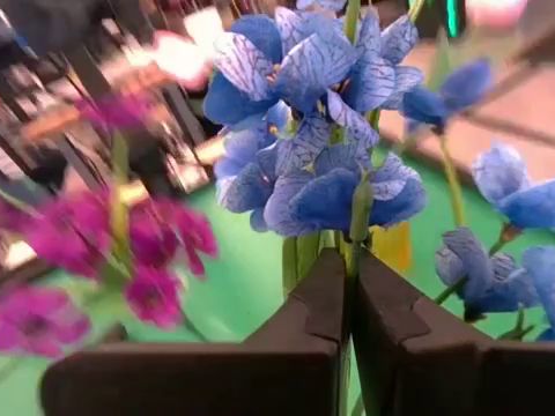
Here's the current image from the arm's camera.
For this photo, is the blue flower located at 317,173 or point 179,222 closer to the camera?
The blue flower located at 317,173 sits closer.
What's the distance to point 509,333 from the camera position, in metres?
Depth: 0.313 metres.
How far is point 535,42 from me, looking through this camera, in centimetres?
Around 239.8 centimetres.
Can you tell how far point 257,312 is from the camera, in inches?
Point 257,312 sits about 17.6 inches away.
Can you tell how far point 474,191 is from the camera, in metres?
Its depth is about 0.466 metres.
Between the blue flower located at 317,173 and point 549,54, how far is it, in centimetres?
My estimate is 287.5 centimetres.
